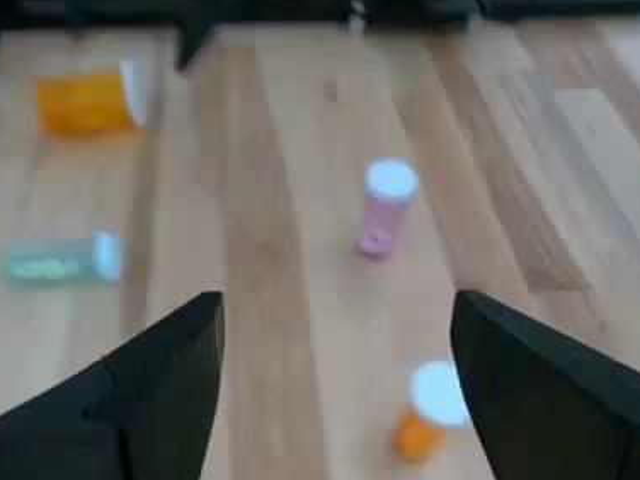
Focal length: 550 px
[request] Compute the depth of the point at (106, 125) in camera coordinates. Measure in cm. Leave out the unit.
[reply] 38.0
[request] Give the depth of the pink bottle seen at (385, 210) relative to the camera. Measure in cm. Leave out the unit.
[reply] 30.0
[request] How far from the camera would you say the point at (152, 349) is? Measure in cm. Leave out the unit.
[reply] 7.7
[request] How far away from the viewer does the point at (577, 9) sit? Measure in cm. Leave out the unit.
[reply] 51.8
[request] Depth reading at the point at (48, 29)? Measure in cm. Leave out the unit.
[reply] 45.2
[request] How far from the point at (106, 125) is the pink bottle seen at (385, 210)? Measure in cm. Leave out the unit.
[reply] 21.3
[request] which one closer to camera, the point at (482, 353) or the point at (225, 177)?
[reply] point at (482, 353)
